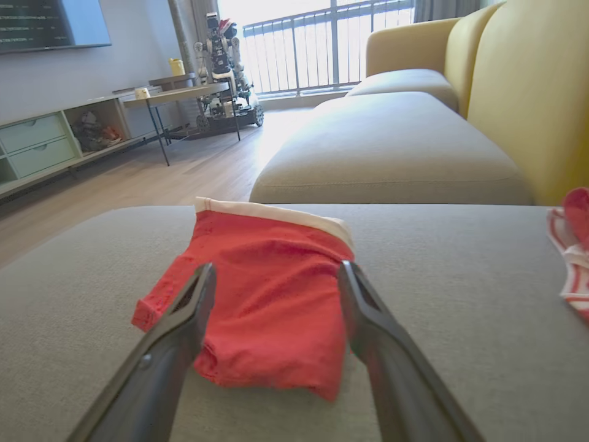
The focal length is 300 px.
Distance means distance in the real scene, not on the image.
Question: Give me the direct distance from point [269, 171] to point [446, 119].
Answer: 55.2cm.

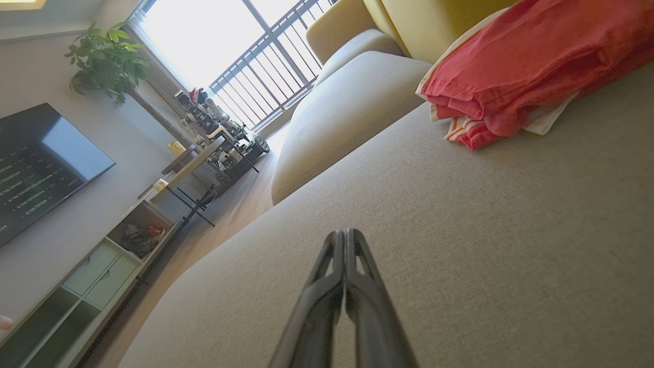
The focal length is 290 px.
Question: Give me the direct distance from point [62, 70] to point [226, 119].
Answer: 173.6cm.

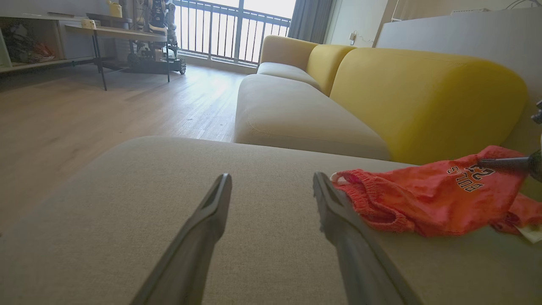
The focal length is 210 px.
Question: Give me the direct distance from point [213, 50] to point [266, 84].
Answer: 297.6cm.

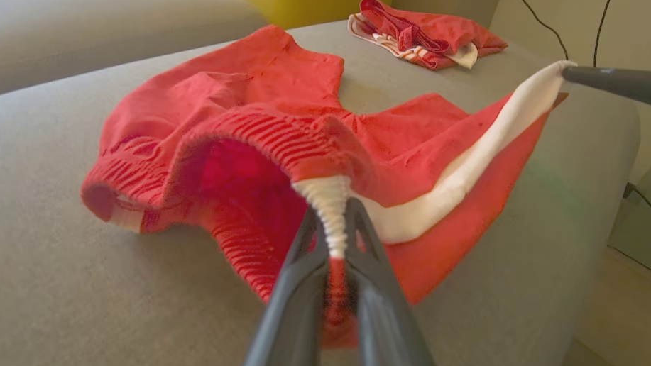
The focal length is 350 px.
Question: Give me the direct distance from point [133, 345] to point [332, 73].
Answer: 28.2cm.

